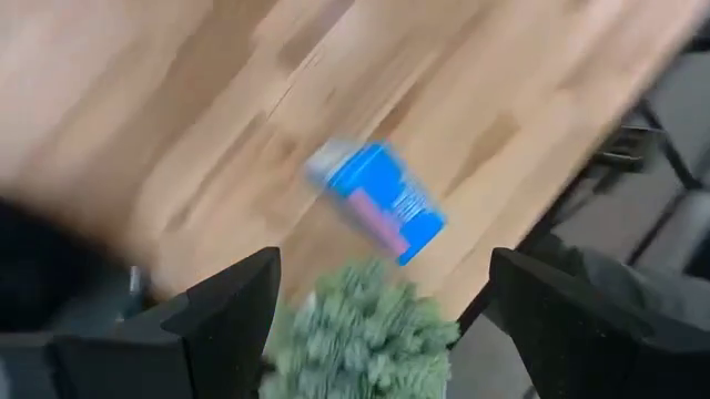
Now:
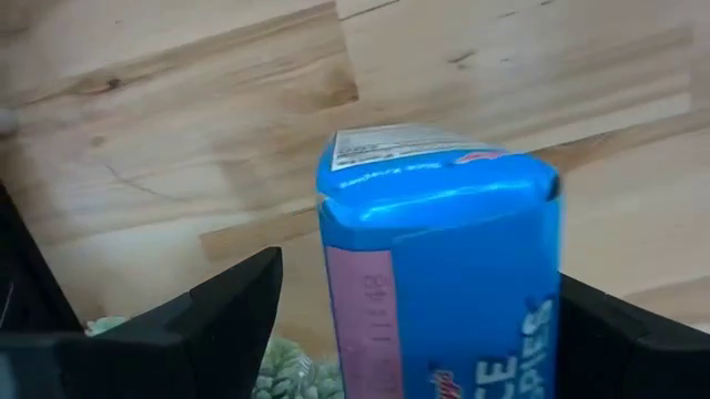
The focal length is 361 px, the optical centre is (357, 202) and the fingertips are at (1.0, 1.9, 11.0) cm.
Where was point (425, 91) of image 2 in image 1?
[323, 122]
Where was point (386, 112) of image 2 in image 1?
[314, 142]
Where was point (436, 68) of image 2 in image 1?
[320, 110]
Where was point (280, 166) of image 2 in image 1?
[286, 197]
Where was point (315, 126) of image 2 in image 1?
[289, 169]
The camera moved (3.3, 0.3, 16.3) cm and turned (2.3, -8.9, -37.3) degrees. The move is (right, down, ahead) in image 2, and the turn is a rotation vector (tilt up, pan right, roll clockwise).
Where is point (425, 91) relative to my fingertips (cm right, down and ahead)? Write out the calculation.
In image 1: (323, 122)
Lens distortion: small
Without the rotation = (323, 122) rotated by (-2.3, 8.9, 37.3) degrees = (426, 149)
Shift in y = 149 − 91 = 58 px
Pixels from centre = 149 − 202 = -53 px
Depth = (focal length × move down − pixels from centre × move ahead) / shift = (361 × 0.3 − (-53) × 16.3) / 58 = (108.3 − (-863.9)) / 58 = 972.2 / 58 = 16.8 cm
Right of the camera = (x − centre x) × depth / focal length = (425 − 357) × 16.8 / 361 = 3.2 cm
Down from the camera = (y − centre y) × depth / focal length = (91 − 202) × 16.8 / 361 = -5.2 cm
Offset = (right, down, depth) − fingertips = (3.2, -5.2, 16.8) − (1.0, 1.9, 11.0) = (2.2, -7.1, 5.8) cm
Would closing now pinch that exact spot? no
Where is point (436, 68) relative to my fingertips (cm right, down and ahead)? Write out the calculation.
In image 1: (320, 110)
Lens distortion: small
Without the rotation = (320, 110) rotated by (-2.3, 8.9, 37.3) degrees = (431, 138)
Shift in y = 138 − 68 = 70 px
Pixels from centre = 138 − 202 = -64 px
Depth = (focal length × move down − pixels from centre × move ahead) / shift = (361 × 0.3 − (-64) × 16.3) / 70 = (108.3 − (-1043.2)) / 70 = 1151.5 / 70 = 16.4 cm
Right of the camera = (x − centre x) × depth / focal length = (436 − 357) × 16.4 / 361 = 3.6 cm
Down from the camera = (y − centre y) × depth / focal length = (68 − 202) × 16.4 / 361 = -6.1 cm
Offset = (right, down, depth) − fingertips = (3.6, -6.1, 16.4) − (1.0, 1.9, 11.0) = (2.6, -8.0, 5.4) cm
Would closing now pinch that exact spot? no
